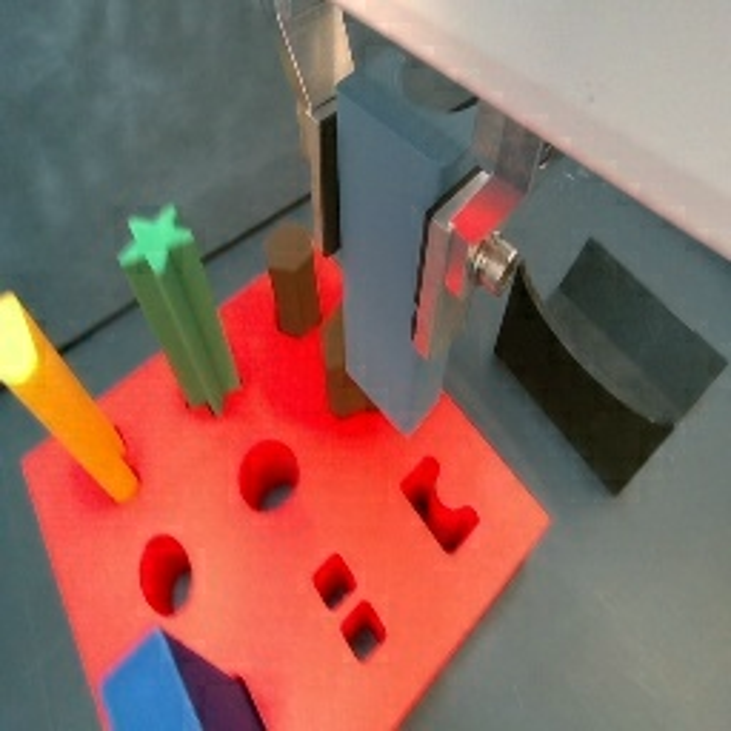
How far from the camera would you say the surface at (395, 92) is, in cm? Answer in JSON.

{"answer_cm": 12.4}

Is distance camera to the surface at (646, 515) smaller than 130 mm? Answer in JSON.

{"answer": false}

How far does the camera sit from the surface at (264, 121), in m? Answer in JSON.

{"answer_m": 0.419}

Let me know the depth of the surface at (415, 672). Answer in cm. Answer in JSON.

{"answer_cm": 22.1}

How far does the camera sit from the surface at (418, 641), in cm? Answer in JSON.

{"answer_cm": 22.7}

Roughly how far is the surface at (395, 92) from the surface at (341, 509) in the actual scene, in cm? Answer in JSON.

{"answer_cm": 18.1}

